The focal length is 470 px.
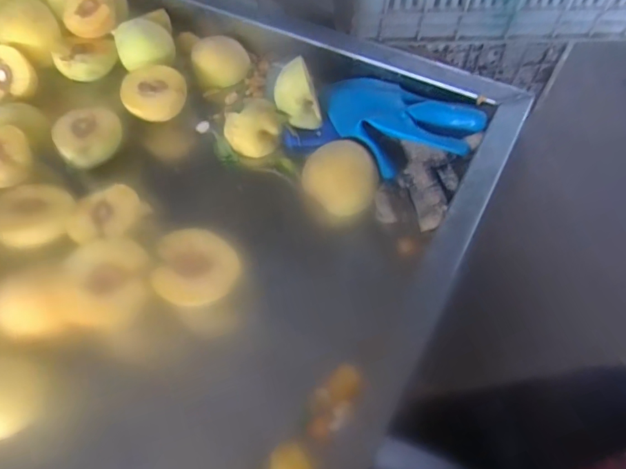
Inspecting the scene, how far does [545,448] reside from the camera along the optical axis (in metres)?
0.405

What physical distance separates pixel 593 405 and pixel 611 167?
1.025 meters

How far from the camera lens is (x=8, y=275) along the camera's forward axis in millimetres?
384

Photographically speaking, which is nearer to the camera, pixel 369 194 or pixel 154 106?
pixel 369 194

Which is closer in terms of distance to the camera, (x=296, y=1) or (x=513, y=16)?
(x=513, y=16)

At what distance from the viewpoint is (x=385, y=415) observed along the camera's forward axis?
32.9cm

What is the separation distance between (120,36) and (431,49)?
1.607 ft

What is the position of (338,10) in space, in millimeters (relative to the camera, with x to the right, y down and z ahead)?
(40, -359, 750)

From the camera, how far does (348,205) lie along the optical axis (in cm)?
43.8

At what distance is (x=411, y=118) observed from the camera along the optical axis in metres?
0.440

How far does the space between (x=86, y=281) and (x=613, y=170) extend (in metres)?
1.260

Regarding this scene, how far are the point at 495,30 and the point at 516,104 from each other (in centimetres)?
39.0

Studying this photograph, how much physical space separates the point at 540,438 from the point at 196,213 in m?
0.368

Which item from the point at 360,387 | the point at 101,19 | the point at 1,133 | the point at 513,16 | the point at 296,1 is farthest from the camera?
the point at 296,1

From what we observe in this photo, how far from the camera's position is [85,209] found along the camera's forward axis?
417 millimetres

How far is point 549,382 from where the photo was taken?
15.75 inches

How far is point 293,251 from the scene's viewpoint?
42.7cm

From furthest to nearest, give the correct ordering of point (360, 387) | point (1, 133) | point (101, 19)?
point (101, 19) > point (1, 133) > point (360, 387)

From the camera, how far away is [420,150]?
44.5 cm

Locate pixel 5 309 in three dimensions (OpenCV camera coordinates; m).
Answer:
(-0.245, 0.060, 0.375)

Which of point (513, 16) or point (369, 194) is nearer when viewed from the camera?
point (369, 194)

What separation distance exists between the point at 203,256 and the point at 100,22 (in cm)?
33.5

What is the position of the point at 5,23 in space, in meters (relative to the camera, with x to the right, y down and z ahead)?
(-0.340, -0.233, 0.520)
